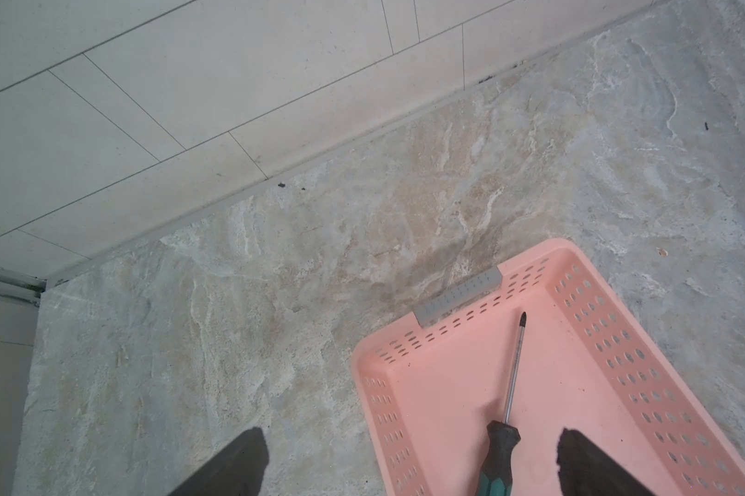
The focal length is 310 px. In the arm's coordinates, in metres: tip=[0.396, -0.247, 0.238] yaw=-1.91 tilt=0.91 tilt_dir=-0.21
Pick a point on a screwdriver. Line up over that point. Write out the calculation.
Screwdriver: pixel (491, 489)
Going straight down, the gripper lands at: (453, 419)
Error right in the image ≈ 0.030 m
Error up in the image ≈ -0.048 m
Image right, in the arm's axes = (cos(yaw), sin(yaw)) = (cos(-1.91), sin(-1.91)) = (-0.333, -0.943)
Image up, in the arm's axes = (-sin(yaw), cos(yaw)) = (0.943, -0.333)
Move = error right × image right + error up × image up = 0.030 × (-0.333, -0.943) + (-0.048) × (0.943, -0.333) = (-0.055, -0.012) m
New position = tip + move = (0.396, -0.247) + (-0.055, -0.012) = (0.341, -0.259) m
Length of the move = √((-0.055)² + (-0.012)²) = 0.056 m
Lined up to begin with (within 0.02 m)? 0.056 ≥ 0.02, so no
